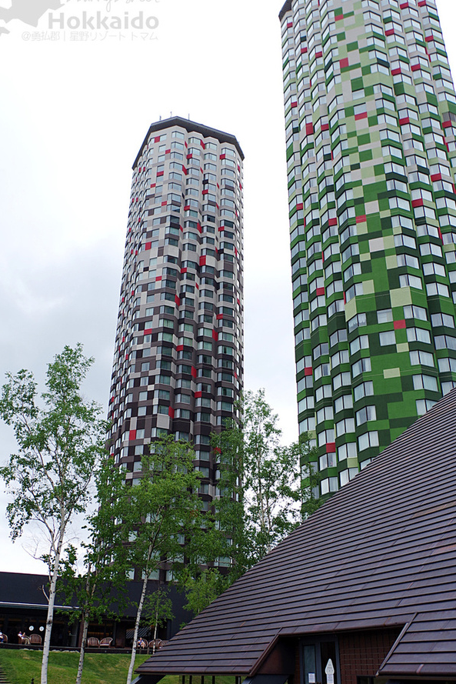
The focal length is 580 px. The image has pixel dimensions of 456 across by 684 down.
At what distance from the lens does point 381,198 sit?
49265 mm

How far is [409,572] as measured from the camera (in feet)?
43.4

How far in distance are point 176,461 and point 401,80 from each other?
41.8 meters

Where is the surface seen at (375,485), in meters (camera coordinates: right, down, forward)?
(5.16, 5.03, 20.32)

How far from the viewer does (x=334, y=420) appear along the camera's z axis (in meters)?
46.9

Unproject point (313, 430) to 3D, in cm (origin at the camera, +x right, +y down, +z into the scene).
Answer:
(711, 743, 4846)

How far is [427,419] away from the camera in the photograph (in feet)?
76.0

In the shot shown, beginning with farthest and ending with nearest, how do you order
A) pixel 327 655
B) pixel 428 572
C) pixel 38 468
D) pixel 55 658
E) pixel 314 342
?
pixel 314 342 → pixel 55 658 → pixel 38 468 → pixel 327 655 → pixel 428 572

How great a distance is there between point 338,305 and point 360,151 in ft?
46.5

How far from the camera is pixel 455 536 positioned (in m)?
12.8

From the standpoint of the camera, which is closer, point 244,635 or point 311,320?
point 244,635

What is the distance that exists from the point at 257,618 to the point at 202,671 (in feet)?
7.43

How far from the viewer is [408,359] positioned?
42.4m

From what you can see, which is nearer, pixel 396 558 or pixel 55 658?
pixel 396 558

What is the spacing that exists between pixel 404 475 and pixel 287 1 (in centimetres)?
6769

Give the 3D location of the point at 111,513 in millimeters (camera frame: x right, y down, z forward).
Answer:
(-6380, 9370, 31074)

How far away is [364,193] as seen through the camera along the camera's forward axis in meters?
50.0

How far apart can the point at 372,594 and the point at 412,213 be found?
41.1 m

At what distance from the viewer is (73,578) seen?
96.4 feet

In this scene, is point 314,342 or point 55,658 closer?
point 55,658

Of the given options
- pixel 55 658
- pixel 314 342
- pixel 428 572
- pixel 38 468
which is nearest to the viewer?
pixel 428 572

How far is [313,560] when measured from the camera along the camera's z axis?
727 inches

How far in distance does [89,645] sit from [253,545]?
1934 cm
